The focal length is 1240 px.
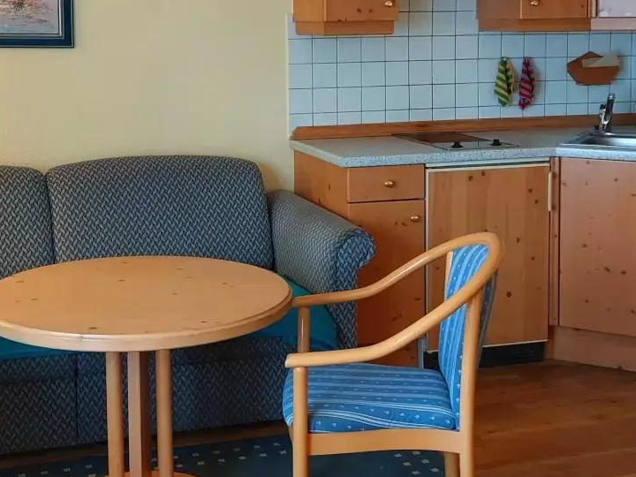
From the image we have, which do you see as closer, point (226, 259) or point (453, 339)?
point (453, 339)

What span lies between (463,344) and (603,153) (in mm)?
1808

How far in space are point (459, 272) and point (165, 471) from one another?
2.97ft

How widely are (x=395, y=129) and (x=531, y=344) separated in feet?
3.21

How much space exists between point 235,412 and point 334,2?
4.95 ft

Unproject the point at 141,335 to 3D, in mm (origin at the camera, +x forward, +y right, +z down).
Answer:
(2676, -383, 210)

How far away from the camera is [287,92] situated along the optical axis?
186 inches

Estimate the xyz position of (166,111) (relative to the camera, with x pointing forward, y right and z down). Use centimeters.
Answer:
(454, -56, -47)

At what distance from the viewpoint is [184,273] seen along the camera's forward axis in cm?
331

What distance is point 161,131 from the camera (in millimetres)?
4544

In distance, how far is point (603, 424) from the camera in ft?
13.4

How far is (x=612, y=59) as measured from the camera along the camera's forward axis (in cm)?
506

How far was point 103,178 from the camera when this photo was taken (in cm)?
421

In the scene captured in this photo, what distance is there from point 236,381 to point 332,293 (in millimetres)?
597

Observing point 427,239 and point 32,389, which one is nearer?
point 32,389

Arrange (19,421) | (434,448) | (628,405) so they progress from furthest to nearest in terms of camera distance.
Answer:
(628,405)
(19,421)
(434,448)

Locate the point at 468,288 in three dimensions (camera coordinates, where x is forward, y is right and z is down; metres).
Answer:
(2.81, 0.33, 0.11)

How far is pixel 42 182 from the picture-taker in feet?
13.8

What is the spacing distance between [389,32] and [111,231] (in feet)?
4.18

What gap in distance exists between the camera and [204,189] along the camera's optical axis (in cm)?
432

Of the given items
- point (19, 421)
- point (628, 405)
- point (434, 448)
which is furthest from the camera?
point (628, 405)

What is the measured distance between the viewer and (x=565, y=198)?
4.59 meters

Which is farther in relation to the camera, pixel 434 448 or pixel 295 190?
pixel 295 190
